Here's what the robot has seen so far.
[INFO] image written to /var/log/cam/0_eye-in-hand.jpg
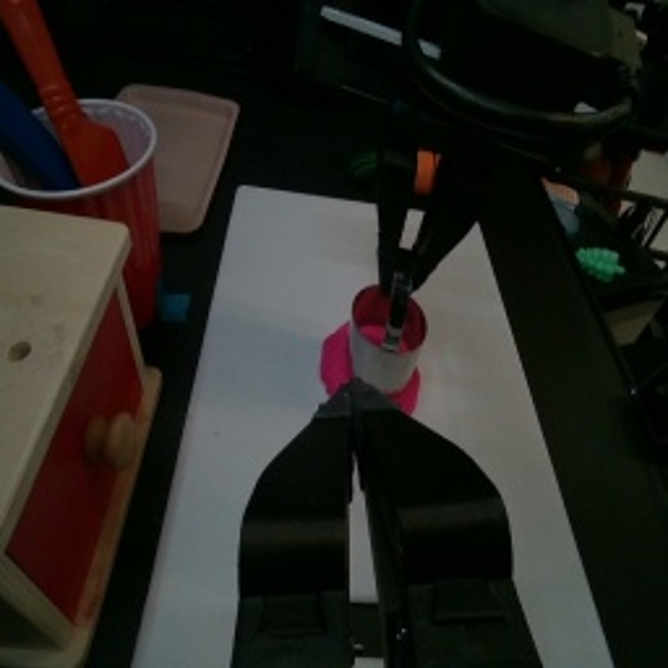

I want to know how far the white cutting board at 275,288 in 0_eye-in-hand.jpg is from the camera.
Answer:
roughly 0.359 meters
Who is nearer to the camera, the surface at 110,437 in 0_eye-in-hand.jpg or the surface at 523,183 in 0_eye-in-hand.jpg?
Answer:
the surface at 110,437 in 0_eye-in-hand.jpg
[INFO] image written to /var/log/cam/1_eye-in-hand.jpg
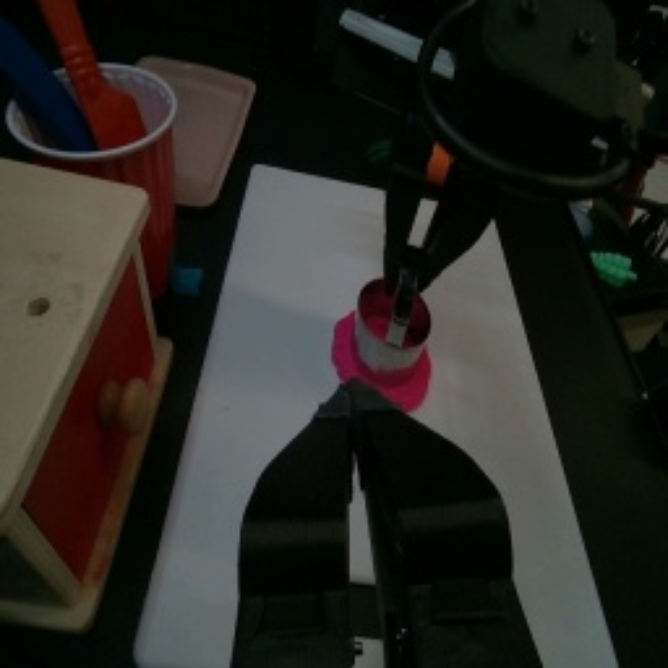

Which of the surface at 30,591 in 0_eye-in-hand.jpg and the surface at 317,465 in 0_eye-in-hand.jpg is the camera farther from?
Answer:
the surface at 30,591 in 0_eye-in-hand.jpg
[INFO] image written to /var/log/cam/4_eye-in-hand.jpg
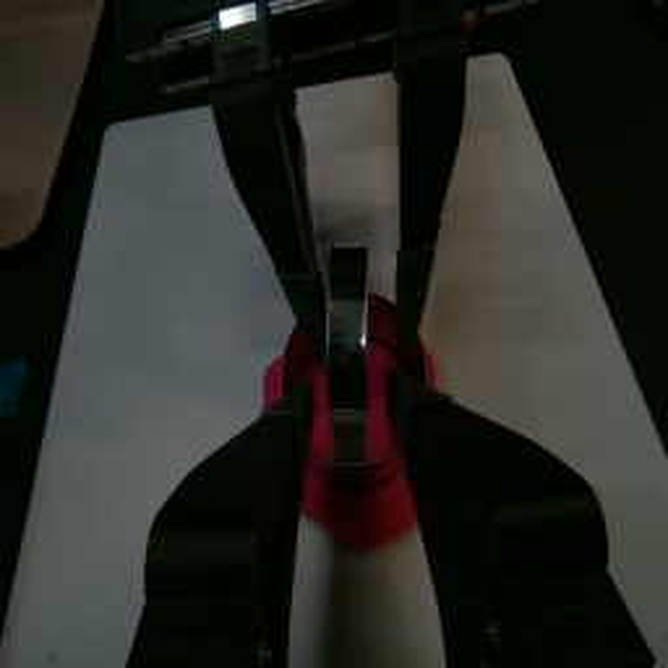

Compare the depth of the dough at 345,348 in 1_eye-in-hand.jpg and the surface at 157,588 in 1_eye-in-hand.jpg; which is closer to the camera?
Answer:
the surface at 157,588 in 1_eye-in-hand.jpg
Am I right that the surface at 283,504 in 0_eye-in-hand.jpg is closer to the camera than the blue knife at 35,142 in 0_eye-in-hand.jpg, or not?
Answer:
yes
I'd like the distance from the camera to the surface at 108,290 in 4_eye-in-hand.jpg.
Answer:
roughly 0.213 meters
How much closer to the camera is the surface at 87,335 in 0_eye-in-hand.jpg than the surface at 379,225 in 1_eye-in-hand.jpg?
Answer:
0.223 meters
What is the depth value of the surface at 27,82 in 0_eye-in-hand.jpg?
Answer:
roughly 0.494 meters
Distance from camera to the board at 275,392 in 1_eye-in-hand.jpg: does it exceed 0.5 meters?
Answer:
no
